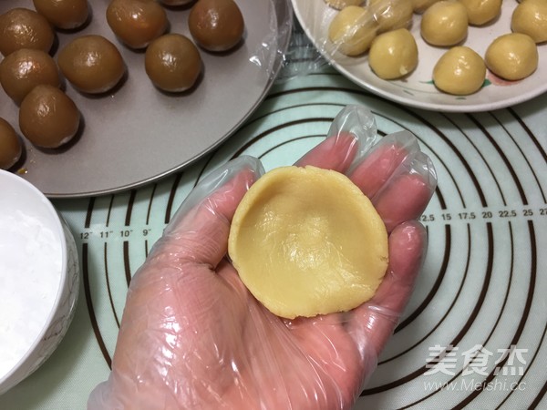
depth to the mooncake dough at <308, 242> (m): 0.365
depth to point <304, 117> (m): 0.432
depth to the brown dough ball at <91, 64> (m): 0.403
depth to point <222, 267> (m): 0.358
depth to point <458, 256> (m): 0.398
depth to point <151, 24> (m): 0.415
